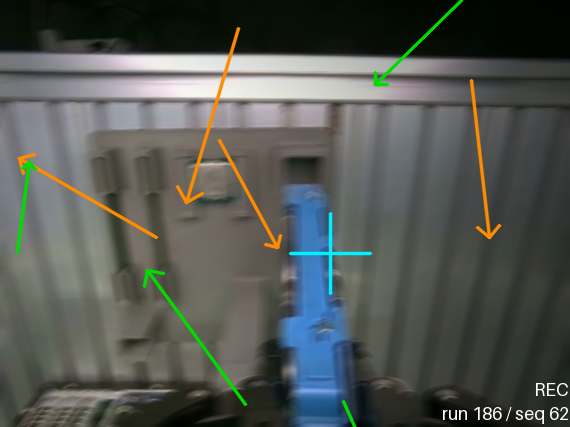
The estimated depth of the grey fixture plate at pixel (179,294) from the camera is 351 millimeters.
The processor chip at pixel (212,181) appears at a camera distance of 300 millimeters.
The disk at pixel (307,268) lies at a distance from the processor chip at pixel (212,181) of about 159 millimeters.
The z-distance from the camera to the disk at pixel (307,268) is 170 millimeters.
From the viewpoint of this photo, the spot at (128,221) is 323 millimeters away.
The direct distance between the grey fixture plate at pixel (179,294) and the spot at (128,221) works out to 88 millimeters.
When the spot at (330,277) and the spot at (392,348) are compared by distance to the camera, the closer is the spot at (330,277).
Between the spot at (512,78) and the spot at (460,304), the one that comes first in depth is the spot at (512,78).
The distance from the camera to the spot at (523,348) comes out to 389 millimeters.
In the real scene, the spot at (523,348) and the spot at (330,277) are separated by 351 millimeters, point to point.
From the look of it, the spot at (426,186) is 326 millimeters from the camera.
